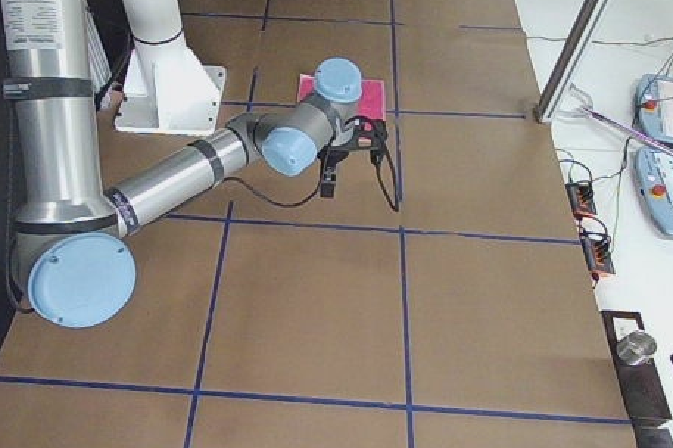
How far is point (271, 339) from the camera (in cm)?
108.6
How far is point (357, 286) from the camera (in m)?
1.155
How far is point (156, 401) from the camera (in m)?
1.014
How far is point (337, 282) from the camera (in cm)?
116.0
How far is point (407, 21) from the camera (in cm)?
170.9
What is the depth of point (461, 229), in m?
1.248
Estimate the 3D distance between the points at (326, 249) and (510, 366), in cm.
44.3
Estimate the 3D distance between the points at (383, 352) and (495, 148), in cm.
65.4
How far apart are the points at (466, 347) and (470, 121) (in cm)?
65.2
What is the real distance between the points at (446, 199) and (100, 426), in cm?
88.9
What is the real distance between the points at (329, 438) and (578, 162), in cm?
103.5
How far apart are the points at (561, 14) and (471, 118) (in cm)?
80.1
